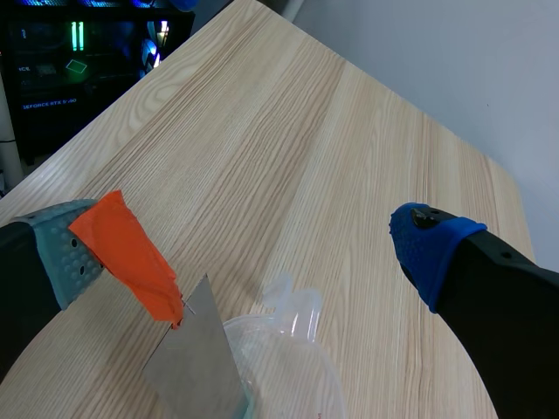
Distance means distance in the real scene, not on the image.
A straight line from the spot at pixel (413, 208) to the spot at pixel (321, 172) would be 31.0 cm long.
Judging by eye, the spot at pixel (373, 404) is 28.6 cm from the camera.
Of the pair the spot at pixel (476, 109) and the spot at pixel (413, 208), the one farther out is the spot at pixel (476, 109).
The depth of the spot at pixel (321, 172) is 41.0 cm.
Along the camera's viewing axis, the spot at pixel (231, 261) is 29.8 cm out.
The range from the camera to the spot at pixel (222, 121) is 38.2 cm.
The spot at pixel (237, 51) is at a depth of 46.2 cm.
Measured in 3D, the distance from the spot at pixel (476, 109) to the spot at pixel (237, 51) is 47.5 cm.
